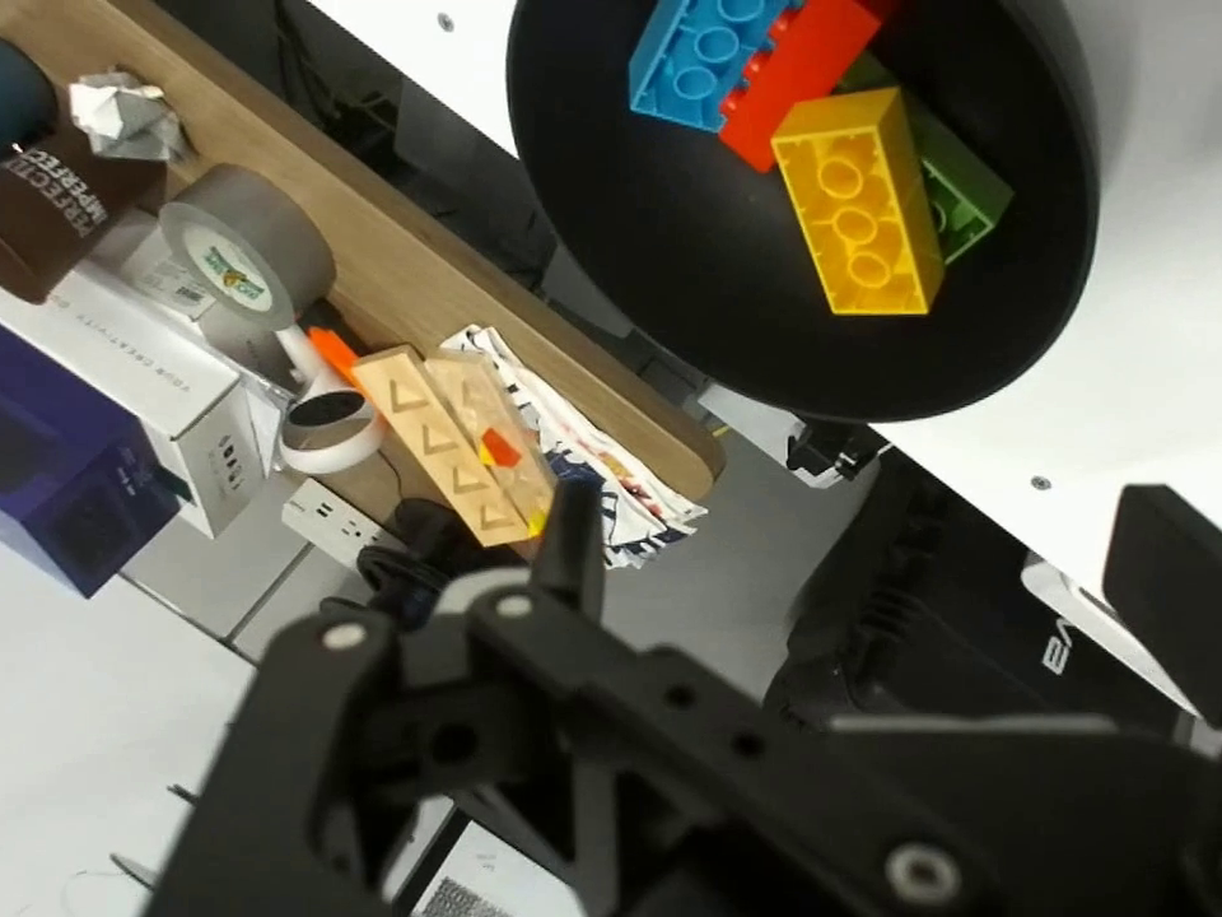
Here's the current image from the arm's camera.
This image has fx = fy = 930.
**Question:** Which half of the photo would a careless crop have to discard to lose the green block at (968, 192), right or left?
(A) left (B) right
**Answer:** B

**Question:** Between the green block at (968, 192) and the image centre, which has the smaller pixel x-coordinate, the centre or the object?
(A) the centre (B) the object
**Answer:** A

